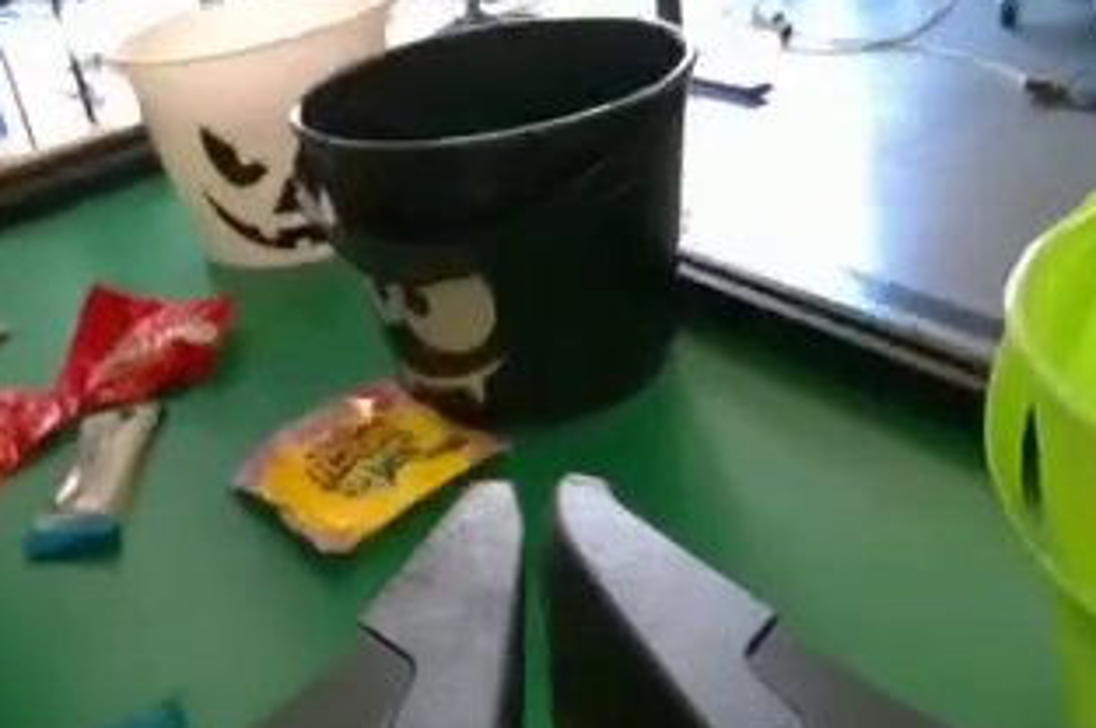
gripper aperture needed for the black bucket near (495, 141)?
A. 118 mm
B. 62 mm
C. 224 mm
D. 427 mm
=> A
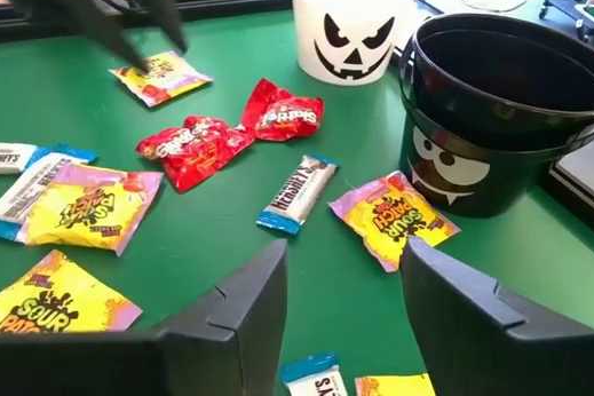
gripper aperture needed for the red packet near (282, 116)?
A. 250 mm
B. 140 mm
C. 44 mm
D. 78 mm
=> D
